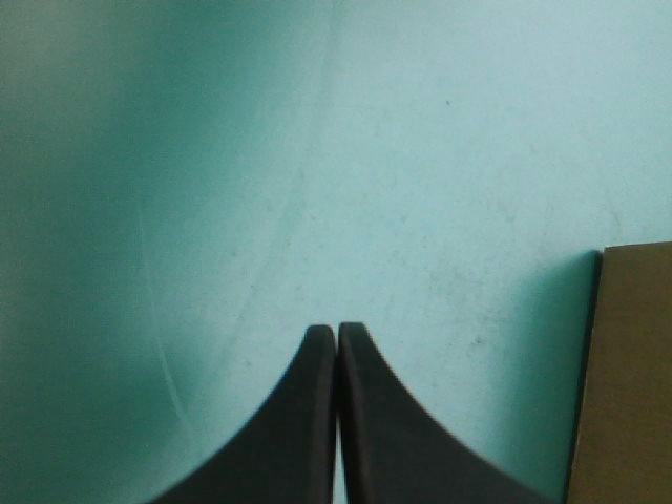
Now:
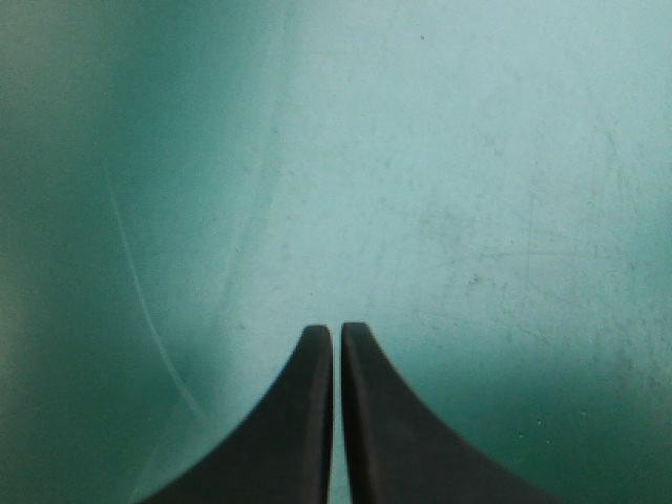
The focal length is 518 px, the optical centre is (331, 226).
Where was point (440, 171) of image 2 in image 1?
[453, 231]
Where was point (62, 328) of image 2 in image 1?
[76, 346]
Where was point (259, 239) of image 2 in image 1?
[275, 279]
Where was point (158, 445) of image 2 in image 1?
[153, 475]
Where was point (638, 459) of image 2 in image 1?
out of view
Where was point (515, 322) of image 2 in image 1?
[512, 388]
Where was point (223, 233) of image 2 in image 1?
[241, 269]
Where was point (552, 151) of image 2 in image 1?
[561, 224]
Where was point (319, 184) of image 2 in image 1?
[337, 231]
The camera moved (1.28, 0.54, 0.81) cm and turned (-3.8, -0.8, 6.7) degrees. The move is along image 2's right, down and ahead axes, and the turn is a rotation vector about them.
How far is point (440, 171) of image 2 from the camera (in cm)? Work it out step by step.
Same point in image 1: (453, 231)
Lens distortion: small
With the camera's turn undone = (453, 231) rotated by (3.8, 0.8, -6.7) degrees = (459, 182)
Shift in x = 459 − 440 = 19 px
Pixels from centre = 459 − 331 = 128 px
Depth = (focal length × move right − pixels from centre × move ahead) ÷ shift = (518 × 1.28 − 128 × 0.81) ÷ 19 = (663.04 − 103.68) ÷ 19 = 559.36 ÷ 19 = 29.4 cm
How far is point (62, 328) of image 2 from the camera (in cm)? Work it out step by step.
Same point in image 1: (76, 346)
Lens distortion: small
With the camera's turn undone = (76, 346) rotated by (3.8, 0.8, -6.7) degrees = (102, 337)
Shift in x = 102 − 62 = 40 px
Pixels from centre = 102 − 331 = -229 px
Depth = (focal length × move right − pixels from centre × move ahead) ÷ shift = (518 × 1.28 − (-229) × 0.81) ÷ 40 = (663.04 − (-185.49)) ÷ 40 = 848.53 ÷ 40 = 21.2 cm
